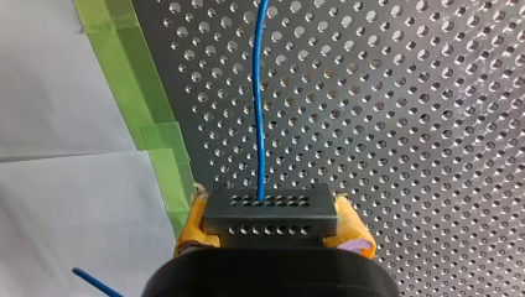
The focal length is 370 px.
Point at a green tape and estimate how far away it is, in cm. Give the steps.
Location: (155, 116)
Edge pixels: (123, 119), (167, 101)
Span in the image = √((167 - 123)² + (119 - 101)²) = 48 px
Physical span ≈ 4.9 cm
Distance from the camera = focal length · physical span / span in the image = 370 · 4.9 / 48 = 37.8 cm
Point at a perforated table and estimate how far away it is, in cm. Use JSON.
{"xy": [403, 124], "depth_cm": 35.6}
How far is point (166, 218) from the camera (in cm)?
43.0
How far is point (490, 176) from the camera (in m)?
0.375
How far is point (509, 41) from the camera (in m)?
0.312
